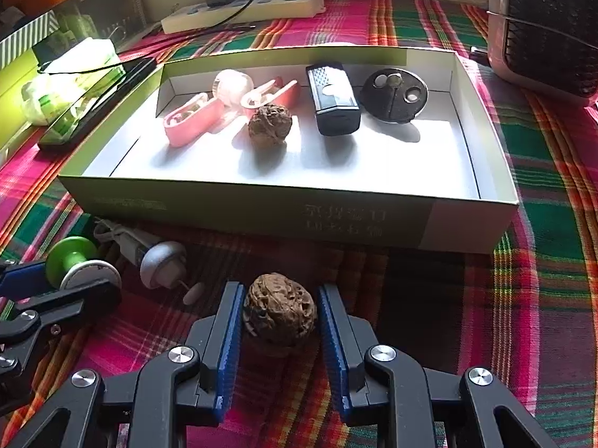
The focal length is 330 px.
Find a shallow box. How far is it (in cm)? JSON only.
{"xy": [428, 183], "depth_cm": 16.2}
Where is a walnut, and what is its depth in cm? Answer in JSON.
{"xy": [280, 314], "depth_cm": 10.2}
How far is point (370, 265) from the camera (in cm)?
14.0
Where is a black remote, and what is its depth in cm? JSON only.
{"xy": [337, 111], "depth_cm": 18.2}
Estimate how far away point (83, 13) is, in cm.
41.1
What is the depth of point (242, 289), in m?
0.116
